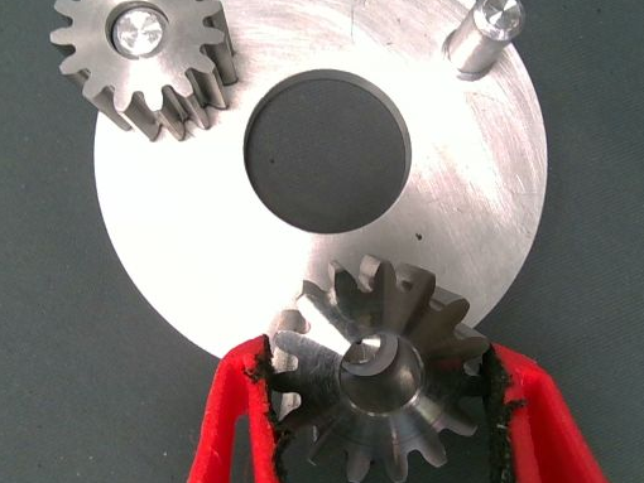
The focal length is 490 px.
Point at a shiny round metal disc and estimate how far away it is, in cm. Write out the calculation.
Location: (342, 9)
Edge pixels: (95, 166), (539, 113)
Size in pixels = √((539 − 95)² + (166 − 113)²) = 447 px
Real size ≈ 13.5 cm
Distance from the camera = focal length × real size / size in pixels = 490 × 13.5 / 447 = 14.8 cm
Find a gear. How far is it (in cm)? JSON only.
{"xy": [161, 66], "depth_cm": 11.7}
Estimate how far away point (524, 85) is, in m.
0.152
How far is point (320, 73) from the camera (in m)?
0.151
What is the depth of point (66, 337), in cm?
14.2
